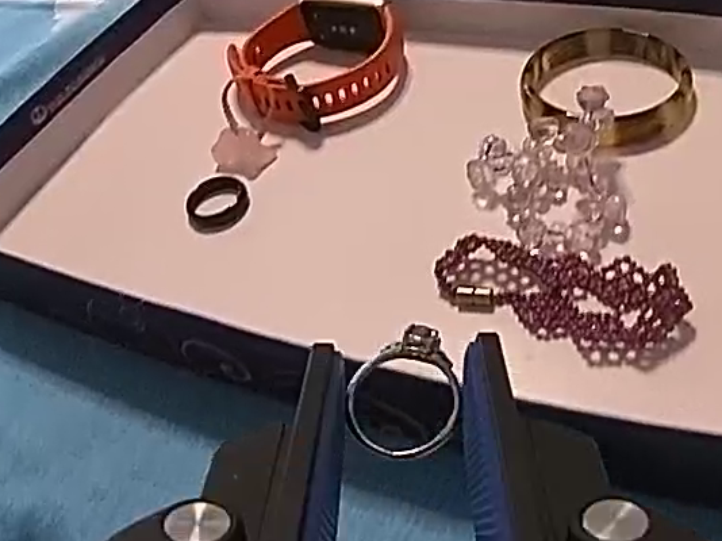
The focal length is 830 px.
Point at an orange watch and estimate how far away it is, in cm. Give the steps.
Position in the image: (337, 25)
Edges: (242, 97), (398, 19)
Span in the image = sqrt((398 - 242)^2 + (97 - 19)^2) = 174 px
Physical span ≈ 6.7 cm
Distance = focal length * physical span / span in the image = 830 * 6.7 / 174 = 32.0 cm
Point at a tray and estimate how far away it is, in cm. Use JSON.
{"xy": [73, 188], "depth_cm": 31.0}
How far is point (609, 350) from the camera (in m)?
0.208
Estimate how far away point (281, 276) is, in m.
0.253
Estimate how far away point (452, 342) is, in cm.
22.0
